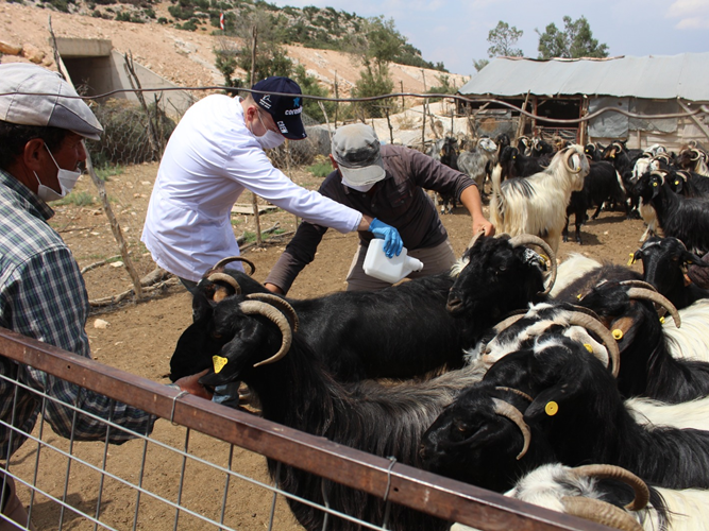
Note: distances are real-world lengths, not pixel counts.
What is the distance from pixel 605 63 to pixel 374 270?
25.7 meters

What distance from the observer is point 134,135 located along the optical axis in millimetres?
14945

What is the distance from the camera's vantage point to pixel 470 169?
13.6 metres

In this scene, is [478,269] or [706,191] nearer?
[478,269]

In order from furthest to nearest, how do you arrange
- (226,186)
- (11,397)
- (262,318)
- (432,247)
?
1. (432,247)
2. (226,186)
3. (262,318)
4. (11,397)

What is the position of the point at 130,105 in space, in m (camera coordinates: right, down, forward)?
(-7.30, -5.21, 17.13)

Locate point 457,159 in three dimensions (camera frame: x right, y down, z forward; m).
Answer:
(2.74, -2.81, 14.04)

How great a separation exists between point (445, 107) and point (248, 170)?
27658 millimetres

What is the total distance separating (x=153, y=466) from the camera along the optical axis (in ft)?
12.2

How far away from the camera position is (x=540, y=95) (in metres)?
23.8

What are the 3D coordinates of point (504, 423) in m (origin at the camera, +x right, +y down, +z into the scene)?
(0.60, 0.63, 2.10)

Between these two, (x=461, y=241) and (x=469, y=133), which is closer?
(x=461, y=241)

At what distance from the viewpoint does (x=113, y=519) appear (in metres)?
3.23

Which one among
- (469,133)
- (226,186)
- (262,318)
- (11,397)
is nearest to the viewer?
(11,397)

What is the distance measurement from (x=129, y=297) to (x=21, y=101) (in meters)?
5.28

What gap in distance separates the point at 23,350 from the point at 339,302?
6.94 feet

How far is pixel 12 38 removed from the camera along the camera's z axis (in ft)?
91.6

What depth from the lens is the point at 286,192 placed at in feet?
10.4

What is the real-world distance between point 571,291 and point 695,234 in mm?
4842

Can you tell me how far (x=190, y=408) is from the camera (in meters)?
1.32

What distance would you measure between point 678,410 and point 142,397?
263 cm

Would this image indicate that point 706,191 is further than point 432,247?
Yes

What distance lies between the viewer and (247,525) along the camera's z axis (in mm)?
3198
